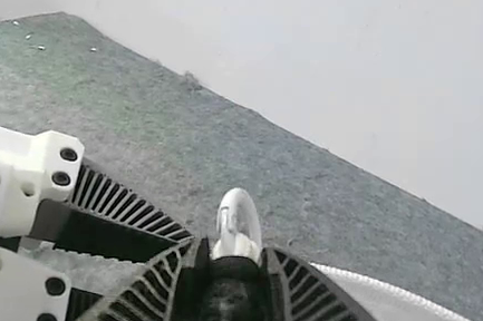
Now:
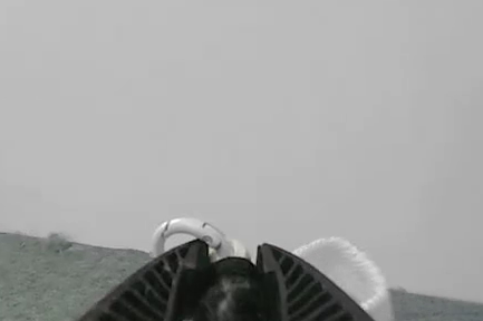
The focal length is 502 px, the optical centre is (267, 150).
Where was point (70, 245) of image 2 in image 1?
[201, 88]
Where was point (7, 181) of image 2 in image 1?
[162, 12]
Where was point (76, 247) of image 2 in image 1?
[205, 92]
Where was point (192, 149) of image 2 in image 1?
[339, 37]
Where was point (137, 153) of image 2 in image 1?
[286, 24]
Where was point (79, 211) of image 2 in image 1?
[216, 61]
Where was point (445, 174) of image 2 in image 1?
out of view
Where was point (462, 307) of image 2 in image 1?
out of view
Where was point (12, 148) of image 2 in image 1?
out of view
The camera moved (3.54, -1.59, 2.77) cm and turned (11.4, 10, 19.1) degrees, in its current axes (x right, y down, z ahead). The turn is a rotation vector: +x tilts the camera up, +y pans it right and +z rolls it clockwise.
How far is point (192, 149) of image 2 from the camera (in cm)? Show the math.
In image 1: (339, 37)
Lens distortion: small
With the camera's turn undone = (339, 37) rotated by (-11.4, -10, -19.1) degrees = (228, 135)
Disparity in x = 228 - 192 = 36 px
Pixels from centre = 228 - 267 = -39 px
Depth = (focal length × move right - pixels from centre × move ahead) / disparity = (502 × 3.54 - (-39) × 2.77) / 36 = (1777.08 - (-108.03)) / 36 = 1885.11 / 36 = 52.4 cm
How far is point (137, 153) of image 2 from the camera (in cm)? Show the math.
In image 1: (286, 24)
Lens distortion: small
With the camera's turn undone = (286, 24) rotated by (-11.4, -10, -19.1) degrees = (175, 139)
Disparity in x = 175 - 137 = 38 px
Pixels from centre = 175 - 267 = -92 px
Depth = (focal length × move right - pixels from centre × move ahead) / disparity = (502 × 3.54 - (-92) × 2.77) / 38 = (1777.08 - (-254.84)) / 38 = 2031.92 / 38 = 53.5 cm
